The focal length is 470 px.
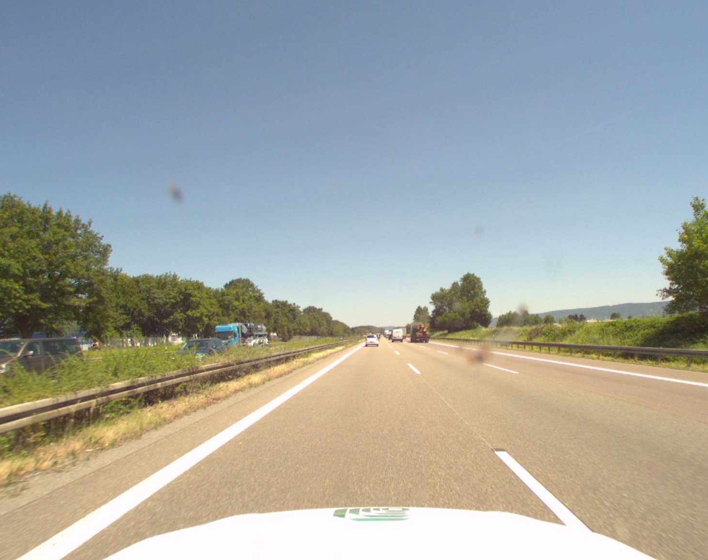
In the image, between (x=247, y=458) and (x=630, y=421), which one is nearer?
(x=247, y=458)

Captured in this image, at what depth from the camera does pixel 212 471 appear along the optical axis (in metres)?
5.04

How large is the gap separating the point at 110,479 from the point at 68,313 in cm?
5492

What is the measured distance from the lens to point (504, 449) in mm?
5763

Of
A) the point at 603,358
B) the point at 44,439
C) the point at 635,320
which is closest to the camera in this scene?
the point at 44,439

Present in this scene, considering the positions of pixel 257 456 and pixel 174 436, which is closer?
pixel 257 456

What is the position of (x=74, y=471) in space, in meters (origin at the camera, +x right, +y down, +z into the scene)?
(-3.29, 2.23, 5.39)

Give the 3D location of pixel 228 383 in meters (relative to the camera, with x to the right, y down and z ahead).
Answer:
(-3.77, 3.09, 13.90)

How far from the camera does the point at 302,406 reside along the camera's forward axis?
32.0 feet

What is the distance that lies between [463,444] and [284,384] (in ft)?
30.8

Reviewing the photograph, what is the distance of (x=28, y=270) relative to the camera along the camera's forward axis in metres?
48.5

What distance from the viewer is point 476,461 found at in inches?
209

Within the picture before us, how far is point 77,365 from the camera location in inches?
340

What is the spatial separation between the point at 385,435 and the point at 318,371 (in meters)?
12.6

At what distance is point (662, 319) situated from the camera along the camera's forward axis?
2743 cm

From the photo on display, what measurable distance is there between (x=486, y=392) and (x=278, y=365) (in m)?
12.8

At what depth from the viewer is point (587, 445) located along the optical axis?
19.3 feet

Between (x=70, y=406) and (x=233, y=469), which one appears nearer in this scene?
(x=233, y=469)

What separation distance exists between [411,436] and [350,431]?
97 cm

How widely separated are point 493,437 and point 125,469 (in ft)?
15.7

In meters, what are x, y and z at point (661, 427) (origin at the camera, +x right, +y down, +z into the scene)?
(4.89, 2.30, 7.11)

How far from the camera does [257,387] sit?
14.2 meters

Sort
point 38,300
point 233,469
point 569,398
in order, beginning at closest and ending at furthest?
point 233,469 < point 569,398 < point 38,300
